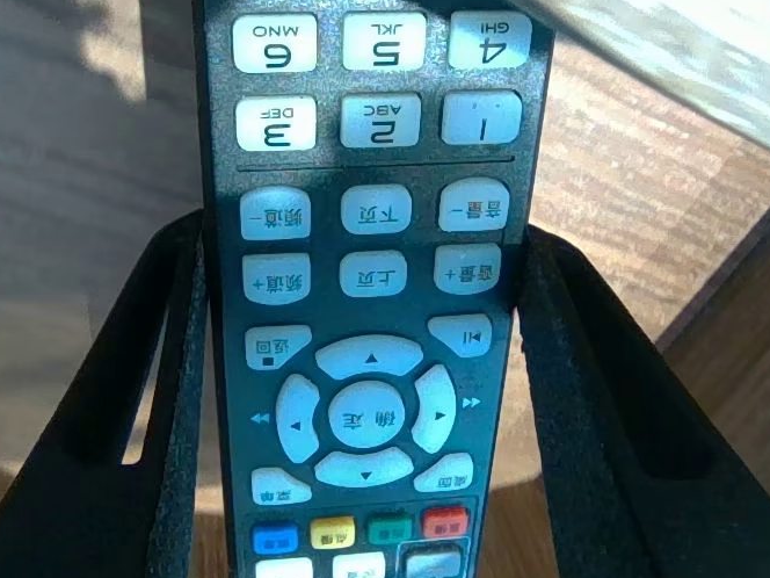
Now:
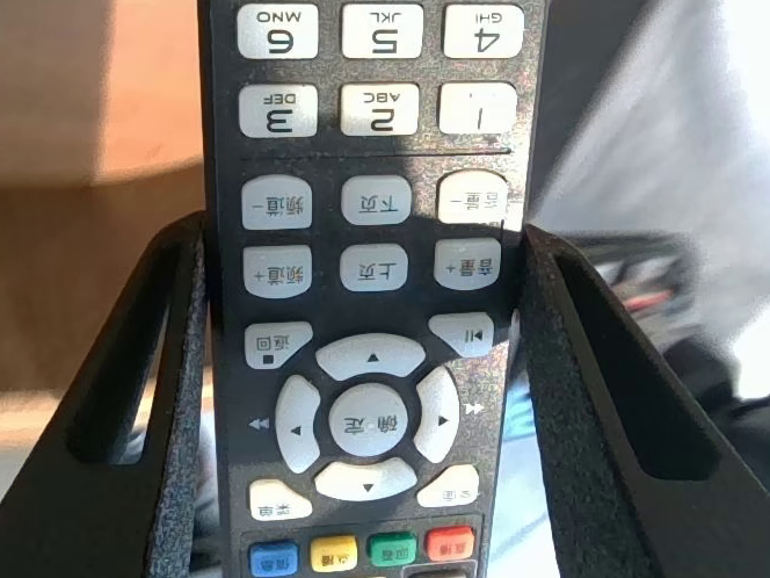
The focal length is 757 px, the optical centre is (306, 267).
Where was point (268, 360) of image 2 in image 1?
moved
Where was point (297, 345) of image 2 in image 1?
moved
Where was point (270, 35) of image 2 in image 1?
moved
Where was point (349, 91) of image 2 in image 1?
moved
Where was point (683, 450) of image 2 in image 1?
on the gripper
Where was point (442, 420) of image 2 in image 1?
moved
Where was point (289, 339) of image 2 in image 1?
moved
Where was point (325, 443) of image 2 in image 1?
moved
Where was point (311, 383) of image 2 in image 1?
moved
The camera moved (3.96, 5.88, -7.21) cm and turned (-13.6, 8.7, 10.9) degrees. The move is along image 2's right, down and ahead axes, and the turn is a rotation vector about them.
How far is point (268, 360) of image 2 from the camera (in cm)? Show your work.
In image 1: it moved, so can't triangulate
Depth by eye ~ 12.8 cm
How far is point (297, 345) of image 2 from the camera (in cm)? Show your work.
In image 1: it moved, so can't triangulate
Depth by eye ~ 12.7 cm
